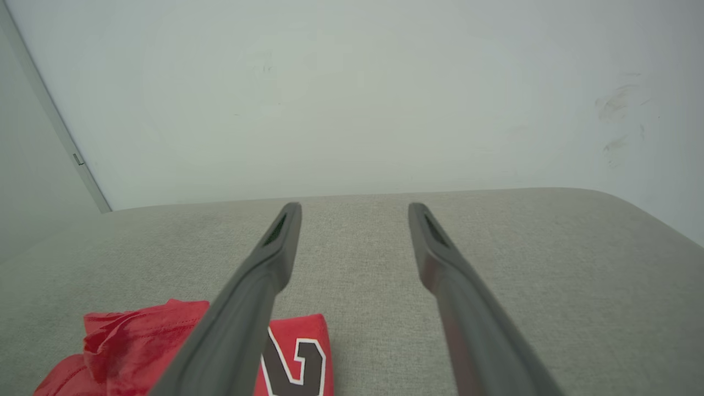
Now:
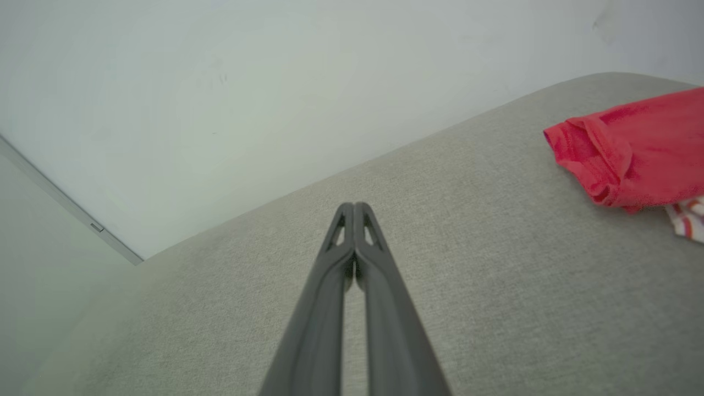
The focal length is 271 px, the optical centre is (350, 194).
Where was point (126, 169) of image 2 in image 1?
[135, 115]
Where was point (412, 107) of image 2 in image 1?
[428, 160]
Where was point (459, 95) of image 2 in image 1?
[473, 165]
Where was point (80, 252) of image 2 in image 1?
[51, 178]
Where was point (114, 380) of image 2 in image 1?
[58, 328]
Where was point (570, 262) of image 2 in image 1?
[550, 357]
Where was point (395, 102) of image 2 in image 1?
[416, 150]
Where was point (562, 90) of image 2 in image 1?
[568, 196]
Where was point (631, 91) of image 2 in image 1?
[627, 219]
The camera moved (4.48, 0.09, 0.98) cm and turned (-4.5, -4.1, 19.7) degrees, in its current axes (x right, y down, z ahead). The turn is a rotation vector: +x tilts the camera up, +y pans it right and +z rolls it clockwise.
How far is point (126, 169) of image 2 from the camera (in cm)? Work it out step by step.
In image 1: (135, 115)
Lens distortion: small
With the camera's turn undone = (135, 115) rotated by (4.5, 4.1, -19.7) degrees = (145, 169)
Disparity in x = 145 - 126 = 19 px
Pixels from centre = 145 - 350 = -205 px
Depth = (focal length * move right - pixels from centre * move ahead) / disparity = (271 * 4.48 - (-205) * 0.98) / 19 = (1214.08 - (-200.9)) / 19 = 1414.98 / 19 = 74.5 cm
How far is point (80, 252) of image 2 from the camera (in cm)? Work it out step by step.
In image 1: (51, 178)
Lens distortion: too large to triangulate
Depth by eye ~ 79.1 cm
